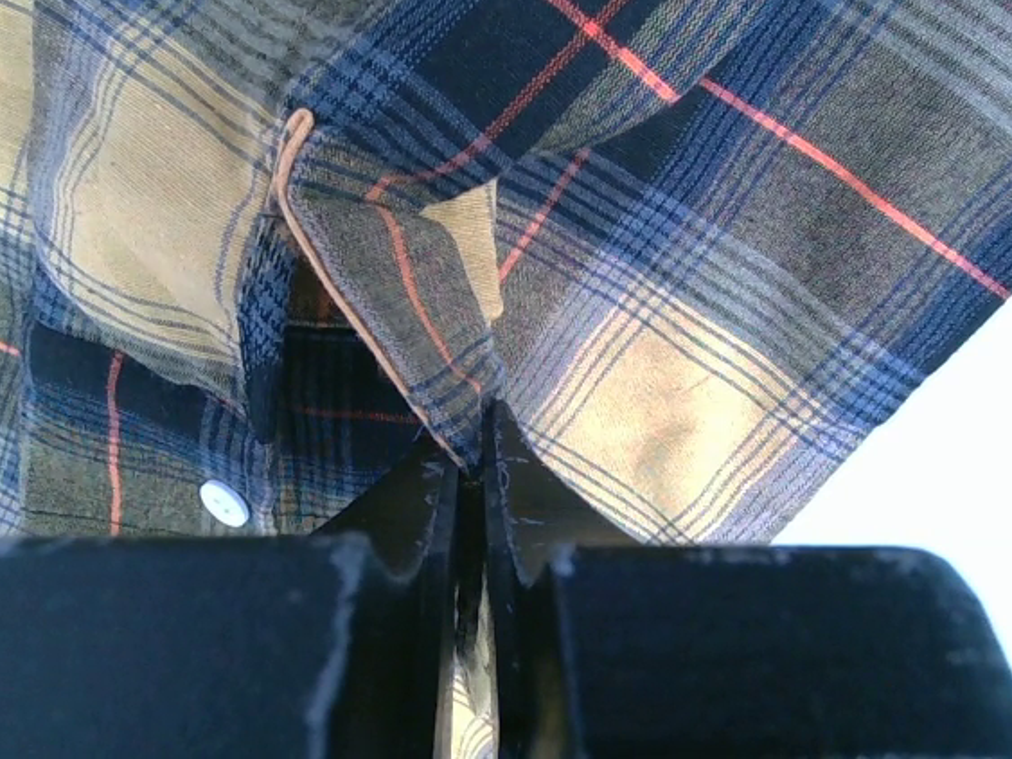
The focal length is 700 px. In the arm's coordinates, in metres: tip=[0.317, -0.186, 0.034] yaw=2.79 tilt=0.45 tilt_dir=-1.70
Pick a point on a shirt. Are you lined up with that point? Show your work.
Shirt: pixel (281, 178)
Spot straight below the gripper: (483, 375)
Error right in the picture: about -0.028 m
Error up in the picture: about 0.055 m
Picture right, in the arm's axes = (cos(yaw), sin(yaw)) = (cos(2.79), sin(2.79)) = (-0.939, 0.344)
Picture up, in the arm's axes = (-sin(yaw), cos(yaw)) = (-0.344, -0.939)
Move = error right * picture right + error up * picture up = -0.028 * (-0.939, 0.344) + 0.055 * (-0.344, -0.939) = (0.007, -0.061) m
Goal = tip + move = (0.317, -0.186) + (0.007, -0.061) = (0.324, -0.247) m
Length of the move = sqrt(0.007^2 + (-0.061)^2) = 0.061 m
Lined up (within 0.02 m)? 0.061 >= 0.02, so no
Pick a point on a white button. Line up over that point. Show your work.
White button: pixel (225, 502)
Spot straight below the gripper: (483, 375)
Error right in the picture: about -0.052 m
Error up in the picture: about -0.016 m
Picture right, in the arm's axes = (cos(yaw), sin(yaw)) = (cos(2.79), sin(2.79)) = (-0.939, 0.344)
Picture up, in the arm's axes = (-sin(yaw), cos(yaw)) = (-0.344, -0.939)
Move = error right * picture right + error up * picture up = -0.052 * (-0.939, 0.344) + (-0.016) * (-0.344, -0.939) = (0.054, -0.003) m
Goal = tip + move = (0.317, -0.186) + (0.054, -0.003) = (0.371, -0.189) m
Length of the move = sqrt(0.054^2 + (-0.003)^2) = 0.054 m
Lined up before the move (within 0.02 m)? 0.054 >= 0.02, so no
